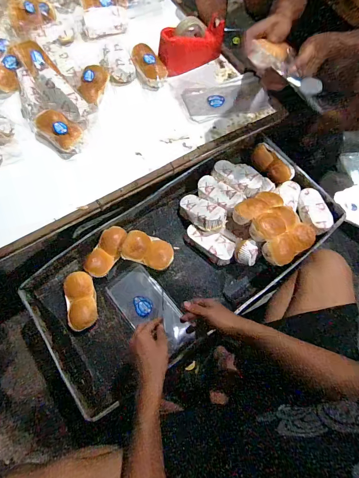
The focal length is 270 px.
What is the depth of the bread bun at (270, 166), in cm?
82.3
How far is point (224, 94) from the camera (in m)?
0.798
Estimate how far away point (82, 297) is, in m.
0.671
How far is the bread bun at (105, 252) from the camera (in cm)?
73.0
